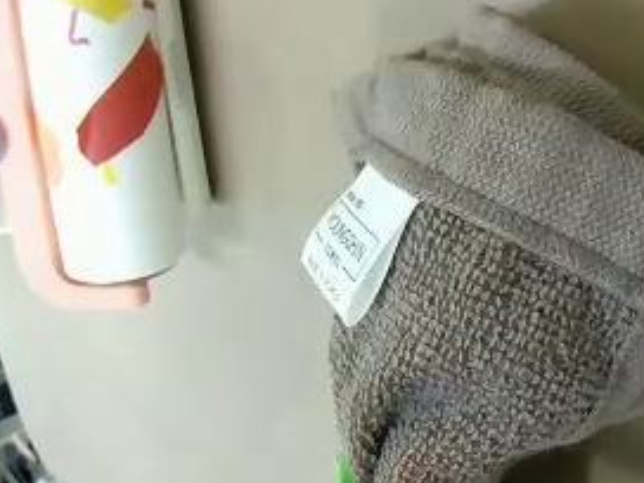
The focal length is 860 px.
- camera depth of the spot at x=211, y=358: 373 millimetres
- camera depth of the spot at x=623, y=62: 167 millimetres
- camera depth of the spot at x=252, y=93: 281 millimetres
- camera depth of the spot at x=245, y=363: 350 millimetres
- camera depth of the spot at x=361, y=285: 126 millimetres
